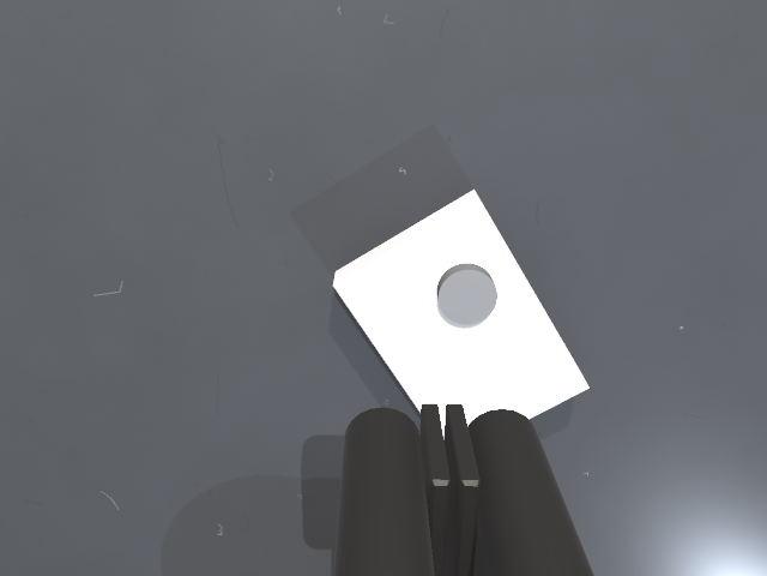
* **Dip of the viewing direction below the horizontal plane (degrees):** 69°
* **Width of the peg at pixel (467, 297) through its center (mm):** 20 mm
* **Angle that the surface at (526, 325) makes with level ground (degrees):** 0°
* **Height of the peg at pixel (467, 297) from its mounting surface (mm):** 7 mm
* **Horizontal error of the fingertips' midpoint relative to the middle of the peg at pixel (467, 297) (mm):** 35 mm
